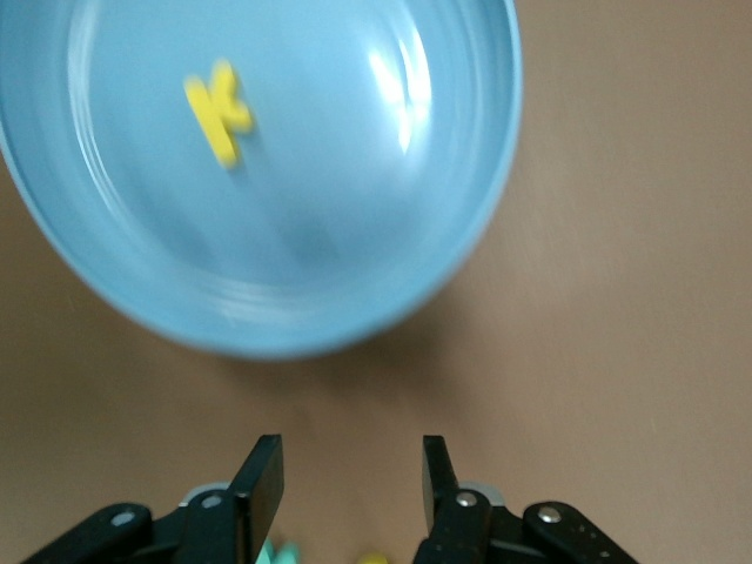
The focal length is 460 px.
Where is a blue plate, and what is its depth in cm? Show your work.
Position in the image: (361, 190)
Edge pixels: (14, 178), (505, 178)
Size in pixels = 505 − 14 = 491 px
Physical size ≈ 18.8 cm
Depth = focal length × physical size ÷ size in pixels = 460 × 18.8 ÷ 491 = 17.6 cm
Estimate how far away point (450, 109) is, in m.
0.179
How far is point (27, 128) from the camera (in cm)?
17.9
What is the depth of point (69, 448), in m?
0.232
